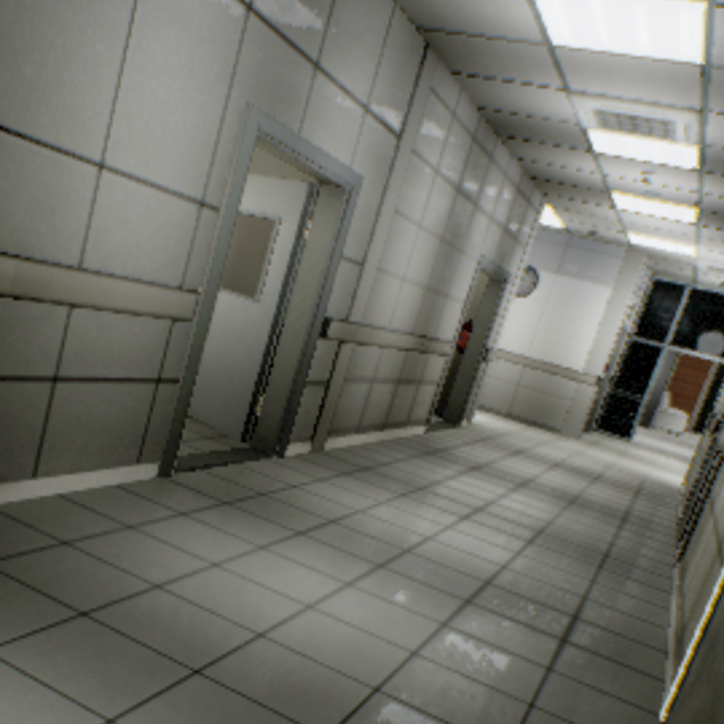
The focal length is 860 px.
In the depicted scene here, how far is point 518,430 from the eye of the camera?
14.6m

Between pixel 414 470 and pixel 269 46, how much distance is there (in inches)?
162

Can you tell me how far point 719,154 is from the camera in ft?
27.0

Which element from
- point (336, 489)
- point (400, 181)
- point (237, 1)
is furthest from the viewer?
point (400, 181)

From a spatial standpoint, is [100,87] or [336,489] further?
[336,489]

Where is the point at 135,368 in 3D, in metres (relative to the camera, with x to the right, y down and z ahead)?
(-1.25, 0.05, 4.61)

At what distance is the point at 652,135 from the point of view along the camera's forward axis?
7925mm

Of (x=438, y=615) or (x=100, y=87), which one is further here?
(x=438, y=615)

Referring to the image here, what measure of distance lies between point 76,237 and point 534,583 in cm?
333

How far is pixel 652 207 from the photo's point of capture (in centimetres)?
1146

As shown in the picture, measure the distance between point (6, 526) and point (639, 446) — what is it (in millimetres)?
16458

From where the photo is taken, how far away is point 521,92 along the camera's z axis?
7830mm

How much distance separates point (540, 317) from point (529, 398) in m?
1.41

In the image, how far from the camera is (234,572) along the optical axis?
3.85m

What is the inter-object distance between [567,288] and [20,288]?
43.6 ft

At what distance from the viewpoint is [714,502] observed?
19.5 ft

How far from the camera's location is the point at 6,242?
11.5 ft

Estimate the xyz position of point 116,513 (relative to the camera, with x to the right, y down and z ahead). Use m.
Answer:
(-1.25, 0.78, 4.18)

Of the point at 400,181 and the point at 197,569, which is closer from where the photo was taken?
the point at 197,569

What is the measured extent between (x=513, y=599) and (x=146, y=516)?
2087mm

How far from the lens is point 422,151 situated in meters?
7.79

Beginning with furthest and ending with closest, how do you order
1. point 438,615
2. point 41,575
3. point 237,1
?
1. point 237,1
2. point 438,615
3. point 41,575

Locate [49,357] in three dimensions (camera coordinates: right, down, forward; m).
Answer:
(-1.48, -0.01, 3.92)
